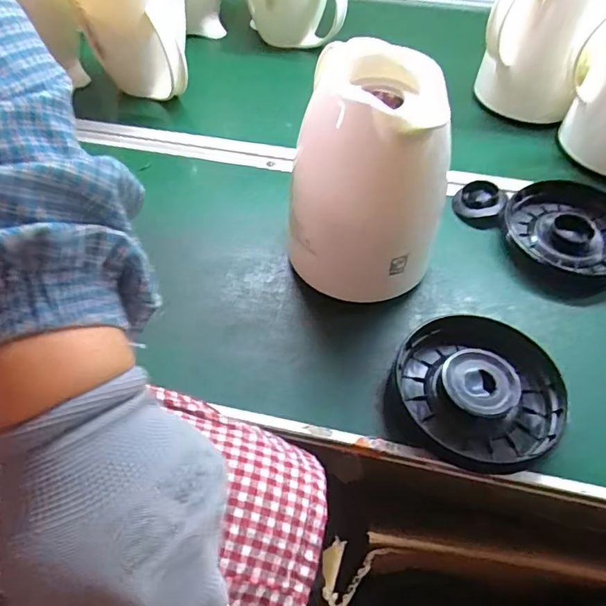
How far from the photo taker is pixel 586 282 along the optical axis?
507 mm

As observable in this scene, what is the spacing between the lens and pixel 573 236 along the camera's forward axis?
0.54m

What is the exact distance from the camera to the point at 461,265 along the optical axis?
1.746 ft

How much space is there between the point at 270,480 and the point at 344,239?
0.21 metres

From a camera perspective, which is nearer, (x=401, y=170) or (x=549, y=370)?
(x=401, y=170)

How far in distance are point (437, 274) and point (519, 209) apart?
13.3 cm

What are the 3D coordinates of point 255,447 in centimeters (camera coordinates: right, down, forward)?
(-3.4, 10.3, 35.4)

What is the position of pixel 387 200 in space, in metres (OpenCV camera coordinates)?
(0.069, -0.084, 0.405)

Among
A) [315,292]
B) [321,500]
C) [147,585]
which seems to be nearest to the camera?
[147,585]

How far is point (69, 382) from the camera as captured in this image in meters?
0.19

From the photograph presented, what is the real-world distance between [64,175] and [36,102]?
1.62 inches

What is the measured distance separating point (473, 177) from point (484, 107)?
161mm

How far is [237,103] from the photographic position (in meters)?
0.79

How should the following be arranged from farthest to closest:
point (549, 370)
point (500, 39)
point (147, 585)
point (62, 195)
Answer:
point (500, 39), point (549, 370), point (62, 195), point (147, 585)

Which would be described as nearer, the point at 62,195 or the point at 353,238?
the point at 62,195

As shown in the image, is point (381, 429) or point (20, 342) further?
point (381, 429)

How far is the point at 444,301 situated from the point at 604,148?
11.87 inches

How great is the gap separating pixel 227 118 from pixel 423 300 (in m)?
0.49

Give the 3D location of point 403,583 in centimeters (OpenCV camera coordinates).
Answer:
(9.8, 27.4, 48.6)

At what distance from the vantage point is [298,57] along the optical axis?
75.8 centimetres

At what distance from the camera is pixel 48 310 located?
193 millimetres

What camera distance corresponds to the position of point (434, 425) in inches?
16.37

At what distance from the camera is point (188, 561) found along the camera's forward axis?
183mm
